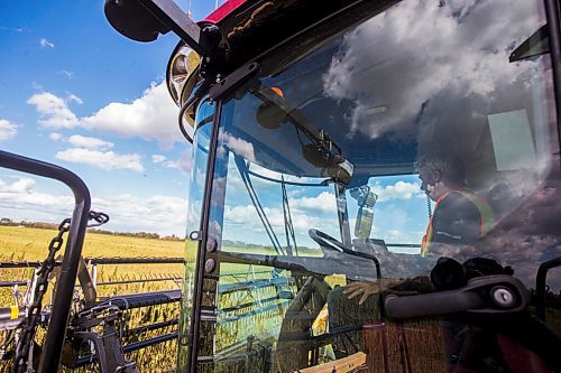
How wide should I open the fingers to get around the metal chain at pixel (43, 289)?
The metal chain at pixel (43, 289): about 1.2 inches.
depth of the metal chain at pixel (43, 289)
Depth: 41.7 inches.
